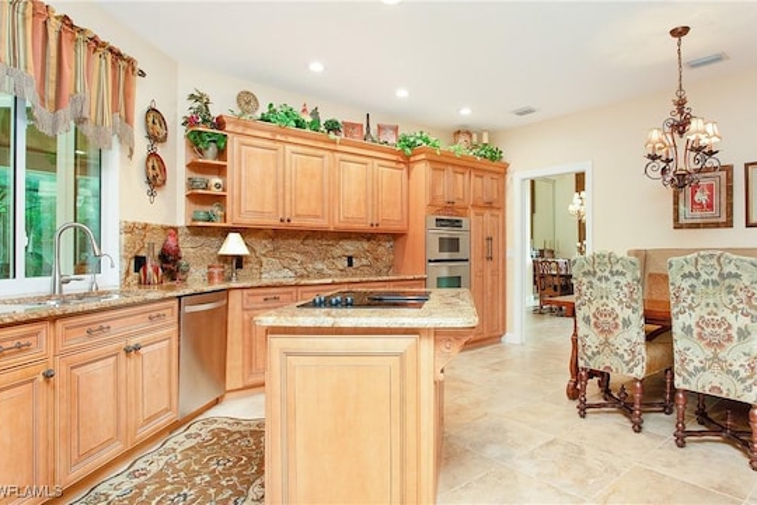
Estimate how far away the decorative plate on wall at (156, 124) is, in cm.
329.7
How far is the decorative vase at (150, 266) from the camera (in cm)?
319.1
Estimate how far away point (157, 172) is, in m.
3.306
